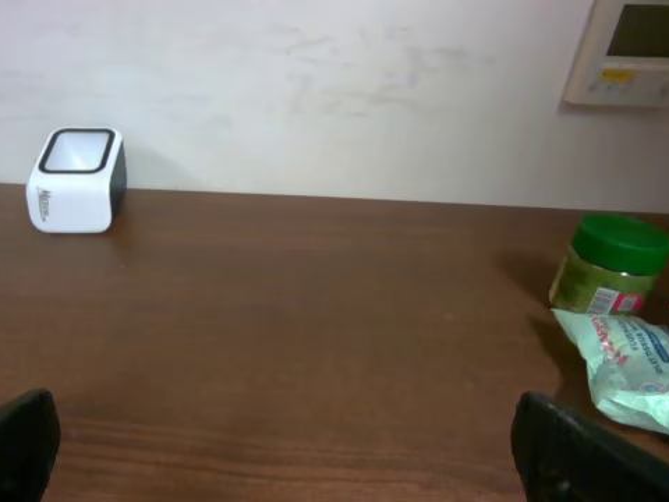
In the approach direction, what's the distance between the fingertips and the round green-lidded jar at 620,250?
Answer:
248 millimetres.
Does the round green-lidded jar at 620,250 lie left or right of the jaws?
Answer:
Right.
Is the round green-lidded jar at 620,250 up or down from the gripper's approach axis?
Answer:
Down.
